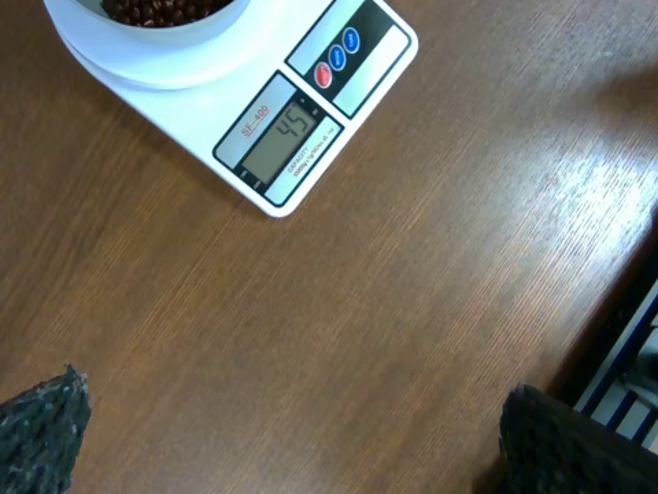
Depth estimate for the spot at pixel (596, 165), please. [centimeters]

32.5 centimeters.

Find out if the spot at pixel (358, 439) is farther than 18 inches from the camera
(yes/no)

No.

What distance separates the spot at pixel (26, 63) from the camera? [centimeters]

27.9 centimeters.

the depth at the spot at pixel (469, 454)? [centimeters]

31.3 centimeters.

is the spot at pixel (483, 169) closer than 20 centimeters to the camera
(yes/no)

No.

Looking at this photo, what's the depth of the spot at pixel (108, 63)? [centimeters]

24.8 centimeters.

